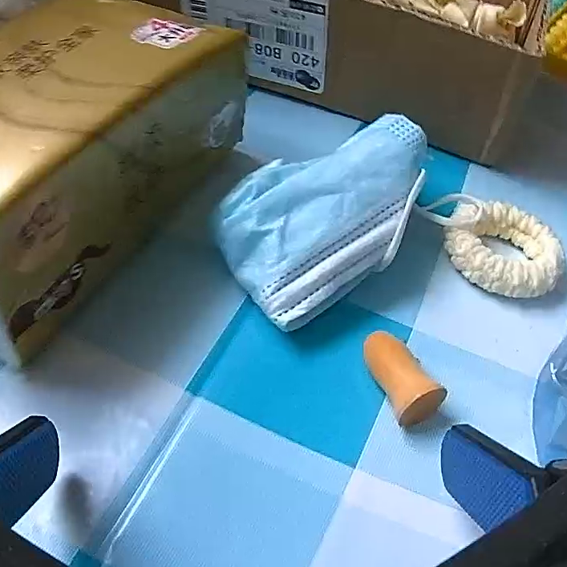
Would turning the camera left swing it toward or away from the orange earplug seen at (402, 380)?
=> away from
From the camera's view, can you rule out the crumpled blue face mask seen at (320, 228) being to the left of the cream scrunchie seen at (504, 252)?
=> no
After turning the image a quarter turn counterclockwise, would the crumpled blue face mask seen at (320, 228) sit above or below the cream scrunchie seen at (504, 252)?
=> below
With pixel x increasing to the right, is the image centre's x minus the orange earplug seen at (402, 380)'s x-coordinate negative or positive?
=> negative
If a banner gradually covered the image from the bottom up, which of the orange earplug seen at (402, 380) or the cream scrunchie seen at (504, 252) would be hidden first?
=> the orange earplug
